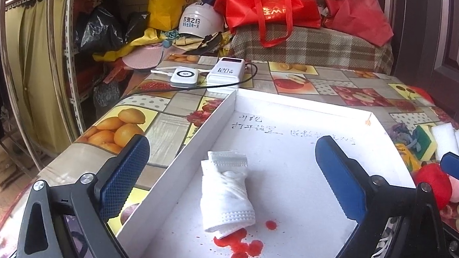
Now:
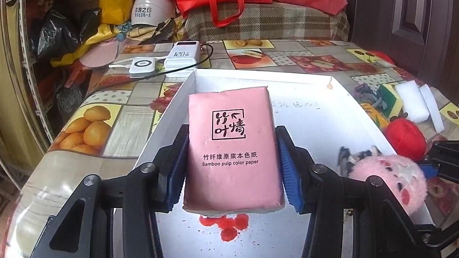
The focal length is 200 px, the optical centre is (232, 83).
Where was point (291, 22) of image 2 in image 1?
[337, 50]
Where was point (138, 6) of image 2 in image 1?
[187, 16]
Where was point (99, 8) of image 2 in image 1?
[147, 12]
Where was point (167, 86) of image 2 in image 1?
[206, 100]
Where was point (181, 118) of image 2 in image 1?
[215, 136]
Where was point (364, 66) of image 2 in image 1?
[403, 103]
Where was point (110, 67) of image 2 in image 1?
[152, 72]
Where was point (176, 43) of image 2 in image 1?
[222, 59]
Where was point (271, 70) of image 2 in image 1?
[313, 98]
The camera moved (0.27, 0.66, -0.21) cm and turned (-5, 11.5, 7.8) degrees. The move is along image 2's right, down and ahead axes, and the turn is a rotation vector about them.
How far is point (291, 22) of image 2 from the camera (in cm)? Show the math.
Same point in image 1: (337, 50)
Lens distortion: too large to triangulate
Depth by eye ≈ 77.8 cm
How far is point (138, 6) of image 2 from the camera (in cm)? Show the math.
Same point in image 1: (187, 16)
Lens distortion: too large to triangulate
Depth by eye ≈ 75.0 cm
